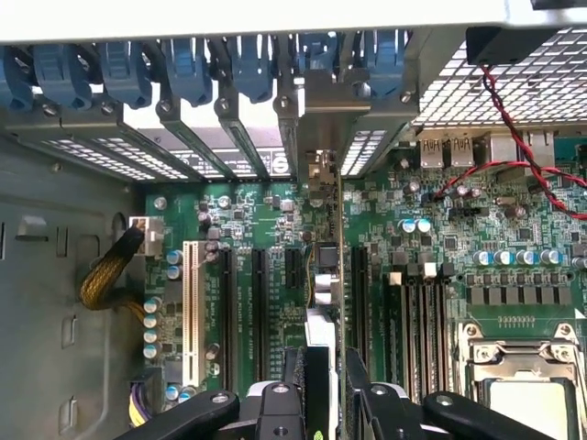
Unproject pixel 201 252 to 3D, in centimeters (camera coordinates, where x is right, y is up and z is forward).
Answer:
(-5.6, -1.7, 22.1)

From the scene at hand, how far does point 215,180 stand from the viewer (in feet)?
0.762

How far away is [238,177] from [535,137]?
0.561 feet

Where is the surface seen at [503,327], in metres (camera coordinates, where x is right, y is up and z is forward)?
(0.129, -0.063, 0.219)

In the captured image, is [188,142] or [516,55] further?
[188,142]

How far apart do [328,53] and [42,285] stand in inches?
5.84

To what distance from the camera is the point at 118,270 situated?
0.167 metres

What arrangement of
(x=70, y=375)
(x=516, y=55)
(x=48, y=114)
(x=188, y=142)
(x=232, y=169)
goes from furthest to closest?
1. (x=232, y=169)
2. (x=70, y=375)
3. (x=188, y=142)
4. (x=48, y=114)
5. (x=516, y=55)

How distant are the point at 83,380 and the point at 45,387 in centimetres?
2.8

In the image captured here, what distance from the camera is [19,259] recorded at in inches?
5.54

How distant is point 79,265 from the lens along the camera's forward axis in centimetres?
17.8

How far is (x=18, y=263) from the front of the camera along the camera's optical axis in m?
0.140

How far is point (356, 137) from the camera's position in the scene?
143 millimetres

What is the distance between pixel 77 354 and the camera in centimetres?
17.5

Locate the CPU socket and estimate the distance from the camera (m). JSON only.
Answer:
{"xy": [524, 384], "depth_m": 0.210}

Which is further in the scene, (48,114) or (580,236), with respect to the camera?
(580,236)

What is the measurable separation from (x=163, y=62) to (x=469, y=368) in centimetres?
22.7

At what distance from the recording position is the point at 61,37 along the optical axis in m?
0.082

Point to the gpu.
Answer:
(332, 276)
